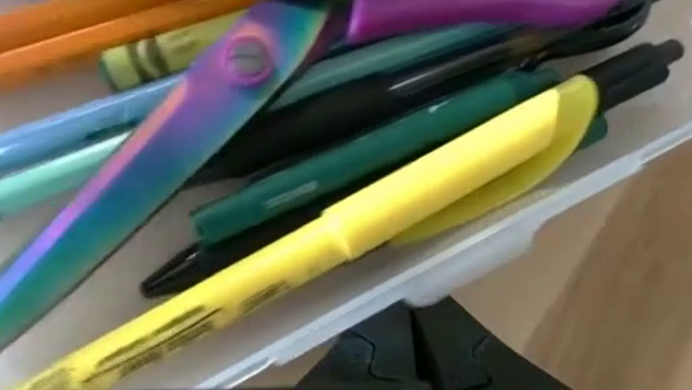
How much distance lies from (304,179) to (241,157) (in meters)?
0.015

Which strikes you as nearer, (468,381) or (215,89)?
(468,381)

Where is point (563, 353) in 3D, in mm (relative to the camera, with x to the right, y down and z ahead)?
(56, 41, 121)

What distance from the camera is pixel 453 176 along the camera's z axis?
105mm

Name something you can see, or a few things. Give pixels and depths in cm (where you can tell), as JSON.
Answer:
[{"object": "purple-handled scissors", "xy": [206, 106], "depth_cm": 10.3}, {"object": "black pen", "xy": [408, 88], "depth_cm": 11.3}, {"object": "yellow pen", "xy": [333, 244]}]

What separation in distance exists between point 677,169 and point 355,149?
99mm

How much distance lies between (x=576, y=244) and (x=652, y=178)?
3.2 centimetres

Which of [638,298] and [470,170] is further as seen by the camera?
[638,298]

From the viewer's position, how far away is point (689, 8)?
0.154m

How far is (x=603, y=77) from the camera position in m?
0.124

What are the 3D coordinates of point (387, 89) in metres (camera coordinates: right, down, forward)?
(0.010, -0.024, 0.112)

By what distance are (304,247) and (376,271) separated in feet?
0.103

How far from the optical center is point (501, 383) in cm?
5.8

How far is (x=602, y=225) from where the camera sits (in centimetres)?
13.0

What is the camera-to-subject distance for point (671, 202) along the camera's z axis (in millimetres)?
135

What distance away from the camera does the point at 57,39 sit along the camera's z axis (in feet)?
0.368

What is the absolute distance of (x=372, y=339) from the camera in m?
0.071
